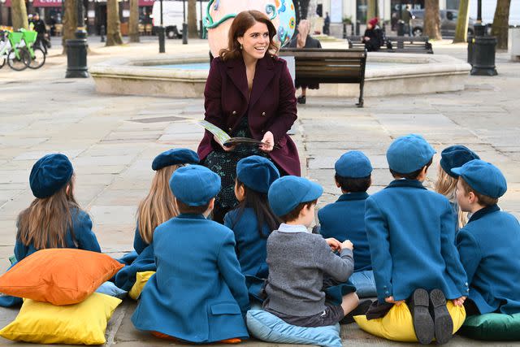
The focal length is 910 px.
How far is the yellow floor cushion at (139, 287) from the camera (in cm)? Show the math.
Edge pixels: (151, 270), (132, 299)
Real span ≈ 19.8 cm
Apparent span = √((151 - 132)² + (299 - 270)²) = 35 px
Distance from the camera = focal length · real span / apparent span = 910 · 19.8 / 35 = 514.8 cm
